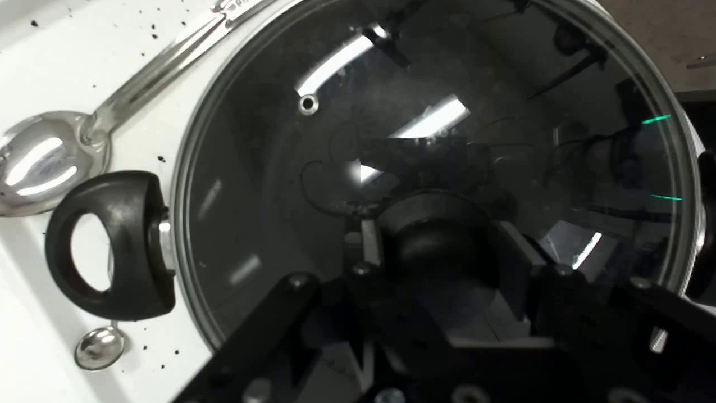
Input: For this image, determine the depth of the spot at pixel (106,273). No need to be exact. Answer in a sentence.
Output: The estimated depth of the spot at pixel (106,273) from the camera is 34 cm.
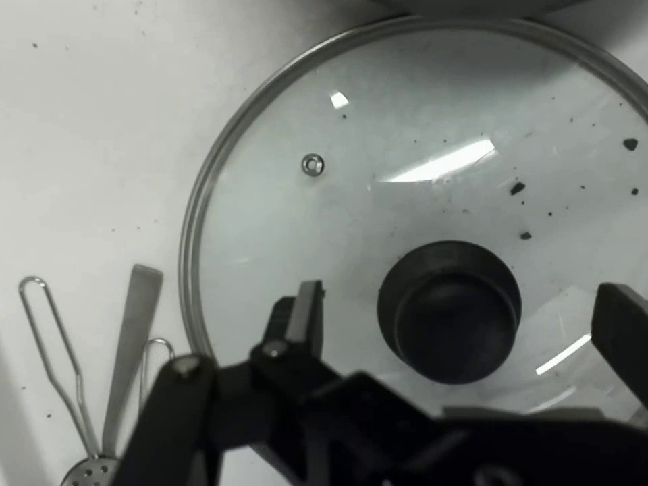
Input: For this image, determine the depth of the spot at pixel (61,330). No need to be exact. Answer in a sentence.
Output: The estimated depth of the spot at pixel (61,330) from the camera is 28 cm.
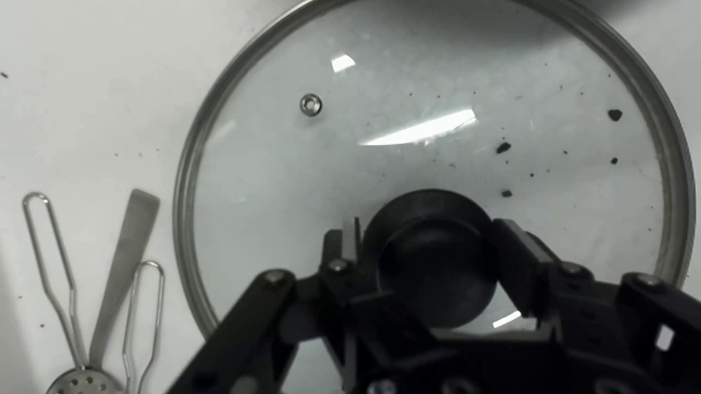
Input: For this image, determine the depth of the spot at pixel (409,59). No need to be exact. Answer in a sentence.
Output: The estimated depth of the spot at pixel (409,59) from the camera is 20 cm.
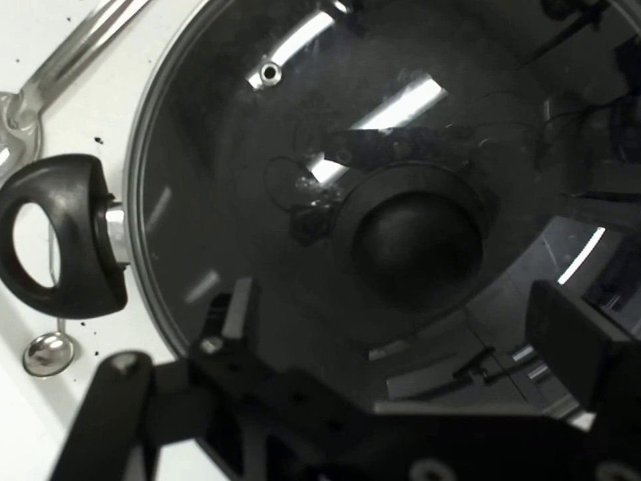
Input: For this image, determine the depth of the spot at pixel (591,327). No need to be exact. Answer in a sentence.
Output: The estimated depth of the spot at pixel (591,327) from the camera is 13 cm.
